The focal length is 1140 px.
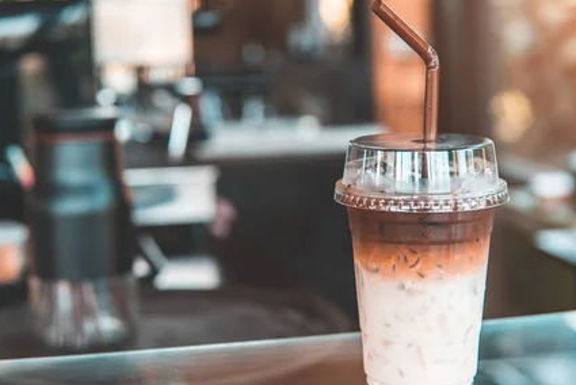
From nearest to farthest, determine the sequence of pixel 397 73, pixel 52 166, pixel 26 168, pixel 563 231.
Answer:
pixel 52 166, pixel 26 168, pixel 563 231, pixel 397 73

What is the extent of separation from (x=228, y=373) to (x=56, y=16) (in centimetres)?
108

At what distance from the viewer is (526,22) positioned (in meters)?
4.64

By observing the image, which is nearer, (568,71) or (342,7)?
(568,71)

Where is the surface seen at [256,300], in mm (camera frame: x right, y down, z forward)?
(-39, 134, 1421)

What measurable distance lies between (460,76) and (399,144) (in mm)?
4394

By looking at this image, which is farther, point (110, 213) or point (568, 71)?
point (568, 71)

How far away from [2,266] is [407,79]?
17.9ft

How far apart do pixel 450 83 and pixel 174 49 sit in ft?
10.5

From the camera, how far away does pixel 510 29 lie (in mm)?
4820

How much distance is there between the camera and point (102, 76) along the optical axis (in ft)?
7.79

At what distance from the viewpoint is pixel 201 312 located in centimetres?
137

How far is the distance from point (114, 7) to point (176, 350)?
3.83ft

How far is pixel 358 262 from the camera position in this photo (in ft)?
2.89

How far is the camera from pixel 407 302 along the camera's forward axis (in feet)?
2.80

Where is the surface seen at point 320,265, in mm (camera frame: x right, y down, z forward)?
(117, 262, 4134)

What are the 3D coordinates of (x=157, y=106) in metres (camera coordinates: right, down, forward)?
(-0.45, -0.30, 3.93)

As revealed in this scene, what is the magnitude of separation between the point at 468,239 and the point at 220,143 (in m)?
3.75

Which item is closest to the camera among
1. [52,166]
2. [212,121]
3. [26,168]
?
[52,166]

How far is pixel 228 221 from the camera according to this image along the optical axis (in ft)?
8.00

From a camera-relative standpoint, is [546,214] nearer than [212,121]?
Yes

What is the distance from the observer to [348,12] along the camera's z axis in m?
7.41

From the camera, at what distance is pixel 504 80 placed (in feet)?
16.1
